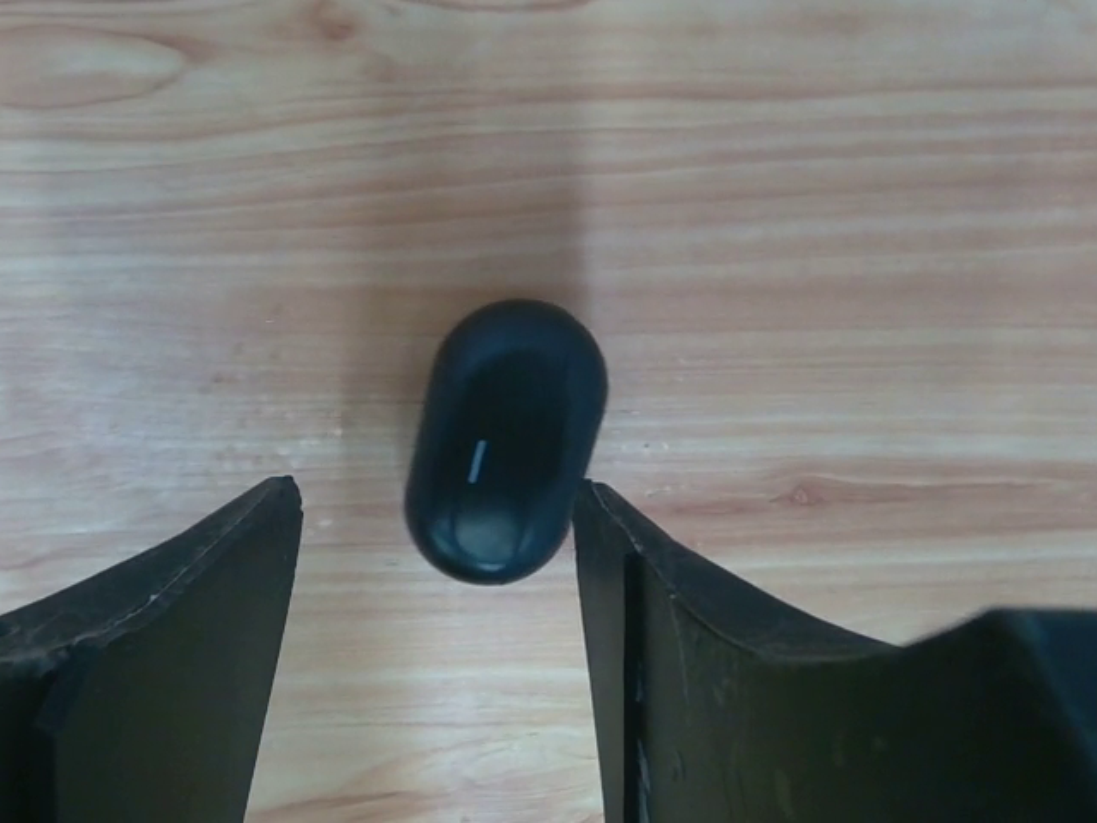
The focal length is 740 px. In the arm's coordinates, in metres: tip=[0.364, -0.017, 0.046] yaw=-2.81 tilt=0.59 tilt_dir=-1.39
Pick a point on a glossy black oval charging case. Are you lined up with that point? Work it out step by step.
Glossy black oval charging case: pixel (516, 381)
Where the gripper would land: (425, 477)
Error right in the picture ~ 0.020 m
Error up in the picture ~ 0.021 m
Picture right, in the arm's axes = (cos(yaw), sin(yaw)) = (cos(-2.81), sin(-2.81)) = (-0.946, -0.326)
Picture up, in the arm's axes = (-sin(yaw), cos(yaw)) = (0.326, -0.946)
Move = error right * picture right + error up * picture up = 0.020 * (-0.946, -0.326) + 0.021 * (0.326, -0.946) = (-0.012, -0.026) m
Goal = tip + move = (0.364, -0.017) + (-0.012, -0.026) = (0.352, -0.043) m
Distance to move = sqrt((-0.012)**2 + (-0.026)**2) = 0.029 m
Lined up (within 0.02 m)? 0.029 >= 0.02, so no
